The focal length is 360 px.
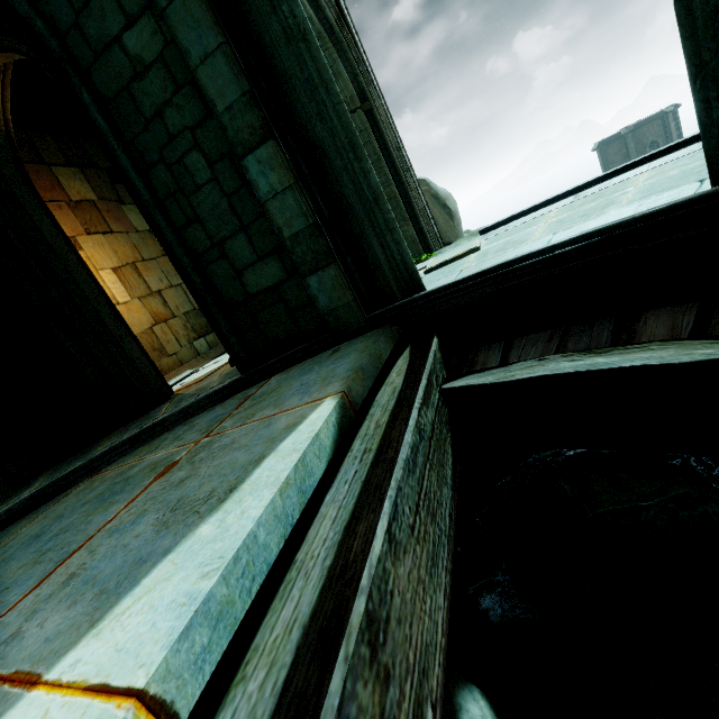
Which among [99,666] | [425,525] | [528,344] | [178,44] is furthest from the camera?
[178,44]

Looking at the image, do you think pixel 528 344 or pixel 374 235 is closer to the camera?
pixel 528 344

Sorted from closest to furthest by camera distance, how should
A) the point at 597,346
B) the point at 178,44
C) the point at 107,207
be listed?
the point at 597,346
the point at 178,44
the point at 107,207

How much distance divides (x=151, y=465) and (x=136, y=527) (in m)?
1.12

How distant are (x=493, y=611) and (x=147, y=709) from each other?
3.55 metres

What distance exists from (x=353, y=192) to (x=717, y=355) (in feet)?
9.58

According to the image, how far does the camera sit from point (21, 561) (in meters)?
2.26

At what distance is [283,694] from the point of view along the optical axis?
919mm

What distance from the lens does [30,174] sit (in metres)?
7.00

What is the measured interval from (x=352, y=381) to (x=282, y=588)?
4.53 ft

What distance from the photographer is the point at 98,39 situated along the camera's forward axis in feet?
10.8

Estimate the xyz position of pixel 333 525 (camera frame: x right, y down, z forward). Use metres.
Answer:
(-0.11, 0.66, 1.44)

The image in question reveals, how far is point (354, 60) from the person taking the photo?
21.7 feet

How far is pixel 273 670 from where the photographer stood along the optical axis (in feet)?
3.26

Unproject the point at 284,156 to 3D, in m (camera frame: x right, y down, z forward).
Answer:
(-0.68, -1.84, 3.27)

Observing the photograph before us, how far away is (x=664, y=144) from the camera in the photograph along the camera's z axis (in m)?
35.2

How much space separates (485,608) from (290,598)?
131 inches

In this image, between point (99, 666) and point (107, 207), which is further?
point (107, 207)

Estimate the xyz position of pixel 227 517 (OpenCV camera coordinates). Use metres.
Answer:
(-0.56, 0.67, 1.53)

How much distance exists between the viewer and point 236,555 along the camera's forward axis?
127cm

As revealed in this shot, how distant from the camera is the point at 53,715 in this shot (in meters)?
0.98

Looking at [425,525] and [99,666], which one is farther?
[425,525]

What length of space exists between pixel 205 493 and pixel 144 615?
2.30 ft
